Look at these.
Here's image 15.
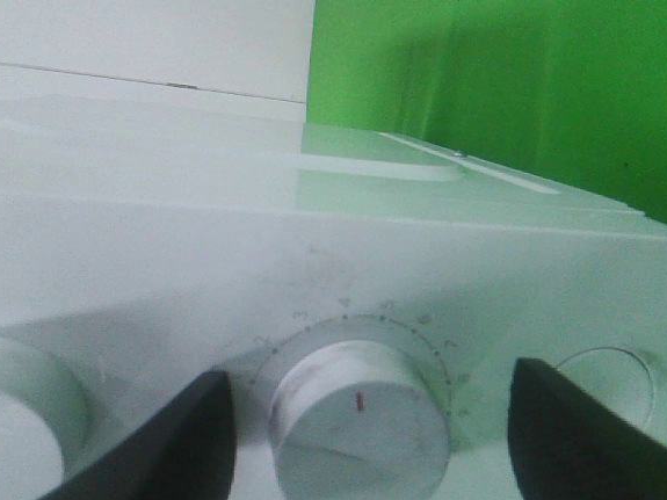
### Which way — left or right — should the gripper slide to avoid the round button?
left

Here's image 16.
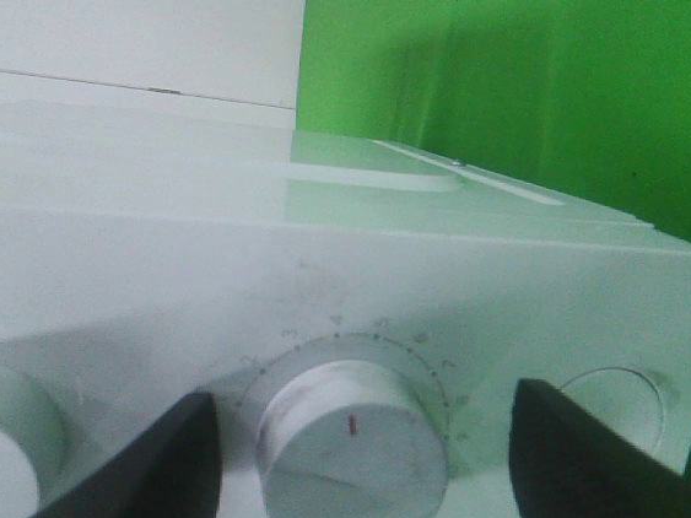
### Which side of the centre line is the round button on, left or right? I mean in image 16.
right

